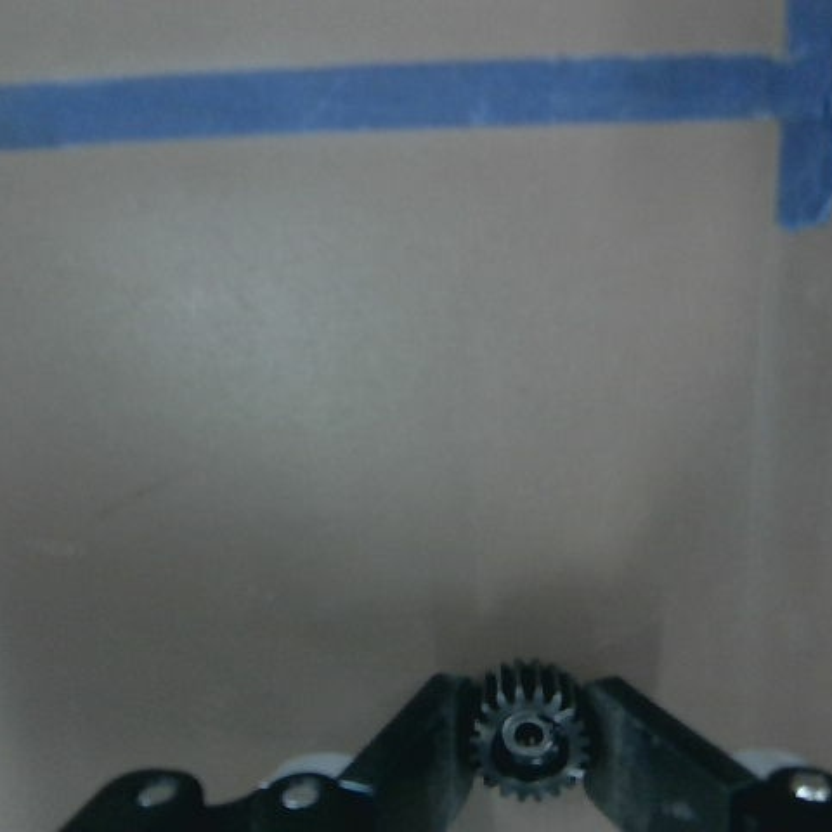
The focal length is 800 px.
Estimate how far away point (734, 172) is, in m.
0.129
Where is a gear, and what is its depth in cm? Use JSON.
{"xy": [531, 744], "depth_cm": 13.2}
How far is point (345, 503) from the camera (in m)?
0.142
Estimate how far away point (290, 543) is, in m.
0.144
